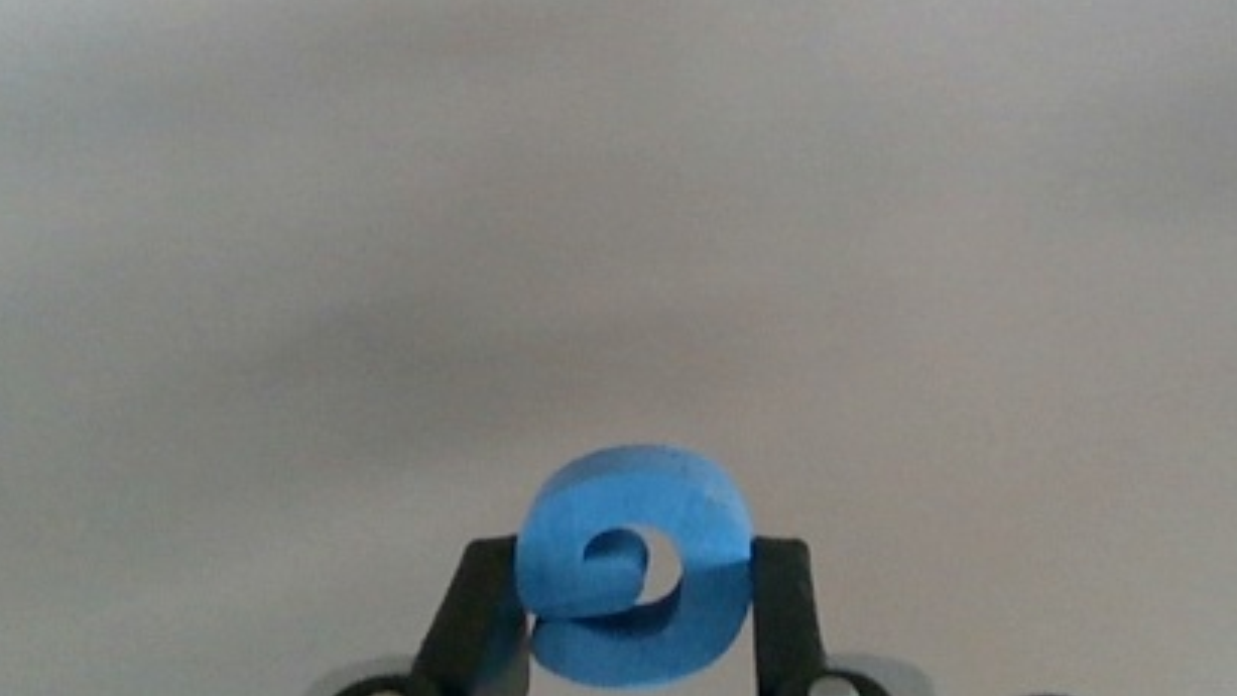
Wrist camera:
1. Before I do anything, I need to know how wide the blue curled lower-case letter is.
approximately 2.9 cm
2. What's the camera's distance to the blue curled lower-case letter?
approximately 14.7 cm
